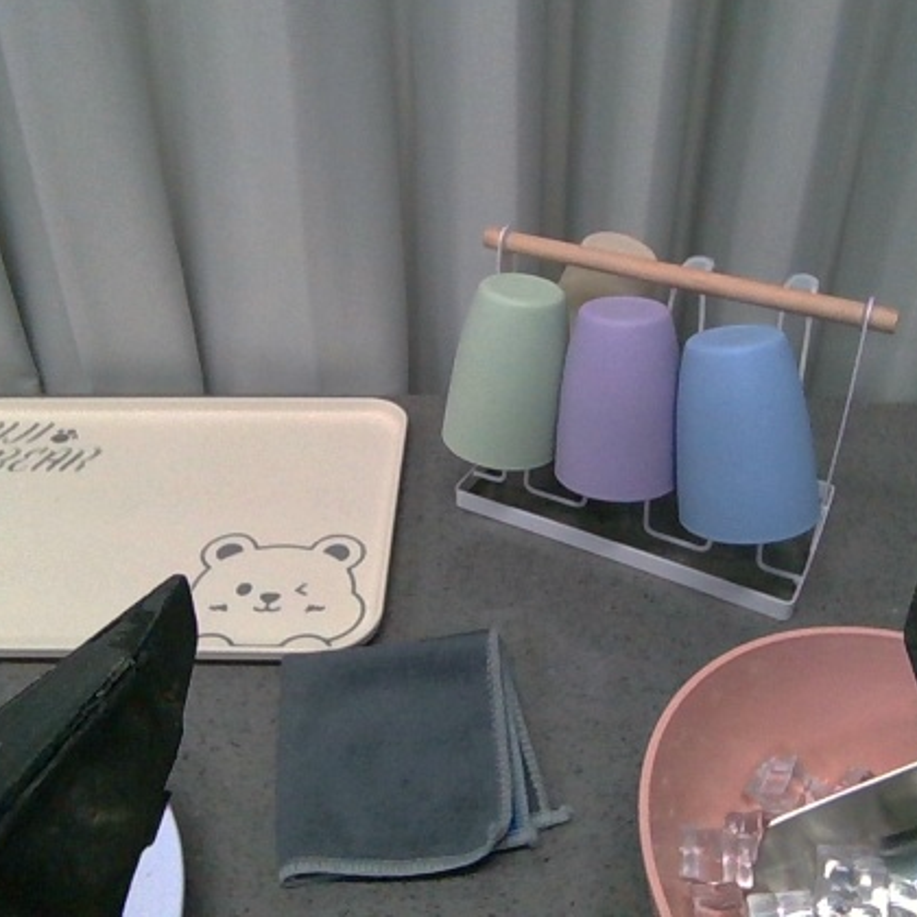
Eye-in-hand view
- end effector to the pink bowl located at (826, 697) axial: 18.9 cm
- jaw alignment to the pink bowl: right by 15.2 cm, then down by 23.3 cm
